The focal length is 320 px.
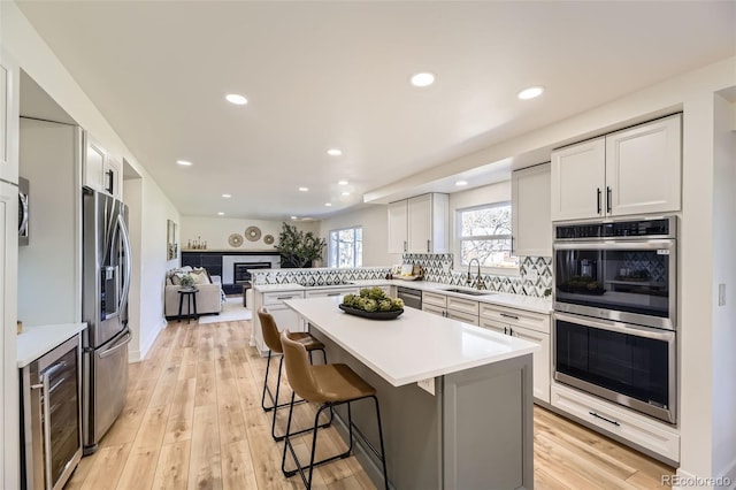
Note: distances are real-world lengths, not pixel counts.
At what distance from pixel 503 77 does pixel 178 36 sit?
1761 millimetres

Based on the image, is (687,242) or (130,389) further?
(130,389)

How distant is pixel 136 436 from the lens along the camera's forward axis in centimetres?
238

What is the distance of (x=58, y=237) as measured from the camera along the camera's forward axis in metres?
2.00

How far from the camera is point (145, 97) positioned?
221cm

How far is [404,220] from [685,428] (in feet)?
12.7

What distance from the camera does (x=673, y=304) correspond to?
196 cm

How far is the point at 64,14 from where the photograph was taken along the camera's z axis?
1.44 m

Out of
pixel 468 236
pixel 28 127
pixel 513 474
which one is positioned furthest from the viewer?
pixel 468 236

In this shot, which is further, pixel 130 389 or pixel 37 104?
pixel 130 389

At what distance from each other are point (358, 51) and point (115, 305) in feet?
7.98

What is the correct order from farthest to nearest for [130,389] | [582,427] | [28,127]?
1. [130,389]
2. [582,427]
3. [28,127]

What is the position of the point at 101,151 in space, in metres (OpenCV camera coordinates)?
(-1.99, -0.70, 2.41)

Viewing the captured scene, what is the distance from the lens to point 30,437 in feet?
4.89

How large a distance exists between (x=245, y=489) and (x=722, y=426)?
278 cm

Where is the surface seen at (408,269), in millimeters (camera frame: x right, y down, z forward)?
(697, 422, 5492)

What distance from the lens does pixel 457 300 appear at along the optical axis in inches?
146

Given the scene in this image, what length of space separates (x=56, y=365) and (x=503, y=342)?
94.2 inches

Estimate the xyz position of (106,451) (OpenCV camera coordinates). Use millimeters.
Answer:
(-1781, 1406, 2191)

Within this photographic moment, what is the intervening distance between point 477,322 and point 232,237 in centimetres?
896

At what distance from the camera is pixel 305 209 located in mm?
8172

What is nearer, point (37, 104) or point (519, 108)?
point (37, 104)

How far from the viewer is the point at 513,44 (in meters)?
1.61
